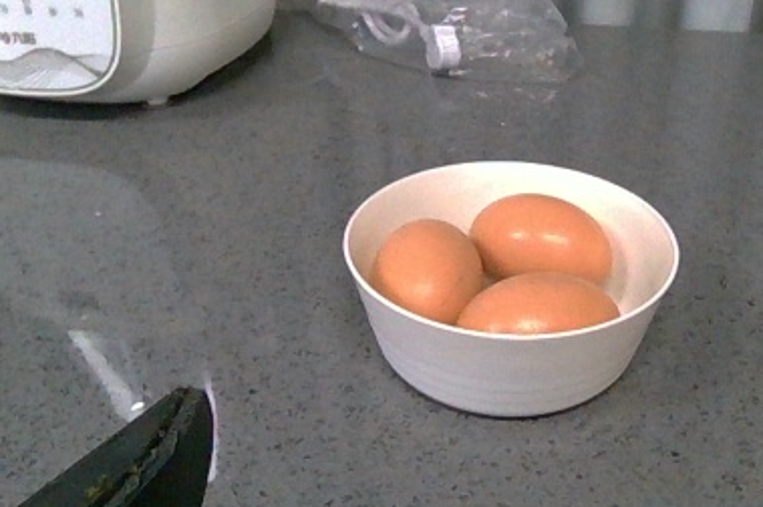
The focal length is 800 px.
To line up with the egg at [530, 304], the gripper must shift right.
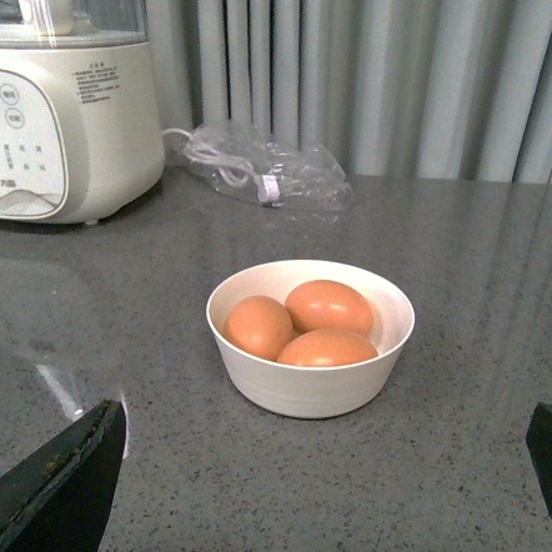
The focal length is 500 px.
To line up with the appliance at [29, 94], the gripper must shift left.
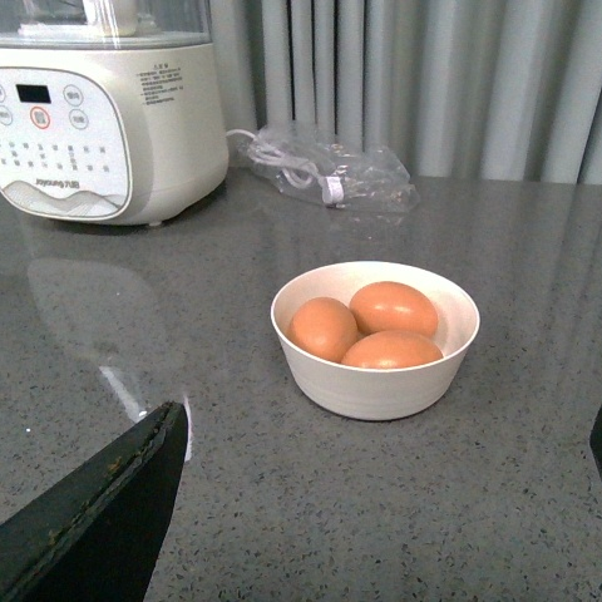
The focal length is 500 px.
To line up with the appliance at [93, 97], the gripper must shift left.
